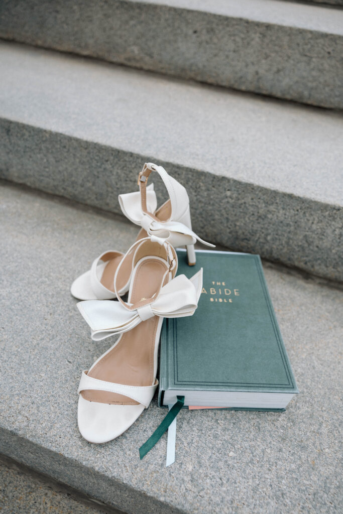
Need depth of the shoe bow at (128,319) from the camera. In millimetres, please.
476

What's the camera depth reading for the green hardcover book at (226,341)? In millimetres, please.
493

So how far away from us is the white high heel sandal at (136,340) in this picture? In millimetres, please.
502

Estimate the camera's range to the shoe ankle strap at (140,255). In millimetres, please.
546

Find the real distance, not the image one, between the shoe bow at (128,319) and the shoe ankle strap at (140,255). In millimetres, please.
100

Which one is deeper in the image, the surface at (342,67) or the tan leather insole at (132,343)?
surface at (342,67)

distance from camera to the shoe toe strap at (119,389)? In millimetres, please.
459

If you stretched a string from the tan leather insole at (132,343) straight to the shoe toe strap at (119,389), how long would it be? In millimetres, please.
60

